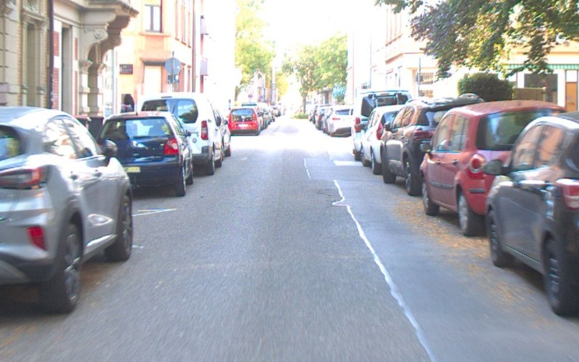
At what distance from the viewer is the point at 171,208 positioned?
49.6ft

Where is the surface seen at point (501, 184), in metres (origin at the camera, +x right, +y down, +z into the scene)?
(2.14, 0.03, 9.83)

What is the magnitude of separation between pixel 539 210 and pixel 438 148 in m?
5.79

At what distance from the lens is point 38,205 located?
279 inches

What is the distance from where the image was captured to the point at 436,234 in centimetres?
1212

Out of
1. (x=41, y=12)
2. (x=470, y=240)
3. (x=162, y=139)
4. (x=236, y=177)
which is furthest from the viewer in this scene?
(x=41, y=12)

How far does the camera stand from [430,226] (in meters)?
12.8

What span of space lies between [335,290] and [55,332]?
2.46 m

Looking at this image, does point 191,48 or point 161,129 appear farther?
point 191,48

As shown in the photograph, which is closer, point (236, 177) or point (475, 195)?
point (475, 195)

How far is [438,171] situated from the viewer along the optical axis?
13.7 m

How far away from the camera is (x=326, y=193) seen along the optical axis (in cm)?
1722

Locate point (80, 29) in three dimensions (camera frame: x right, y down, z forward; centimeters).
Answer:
(-606, -419, 2821)

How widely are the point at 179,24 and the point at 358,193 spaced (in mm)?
37028

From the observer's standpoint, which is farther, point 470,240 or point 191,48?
point 191,48

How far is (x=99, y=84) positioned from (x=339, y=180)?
12.9 meters

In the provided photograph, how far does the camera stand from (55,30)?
24.9m

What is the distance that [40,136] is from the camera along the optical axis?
24.8 ft

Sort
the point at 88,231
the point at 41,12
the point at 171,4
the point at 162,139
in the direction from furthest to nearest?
the point at 171,4, the point at 41,12, the point at 162,139, the point at 88,231

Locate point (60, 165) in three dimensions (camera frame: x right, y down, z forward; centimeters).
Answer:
(-175, -12, 752)

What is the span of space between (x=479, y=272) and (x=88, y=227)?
13.0 ft

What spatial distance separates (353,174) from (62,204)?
50.0 ft

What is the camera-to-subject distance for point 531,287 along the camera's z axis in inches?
343
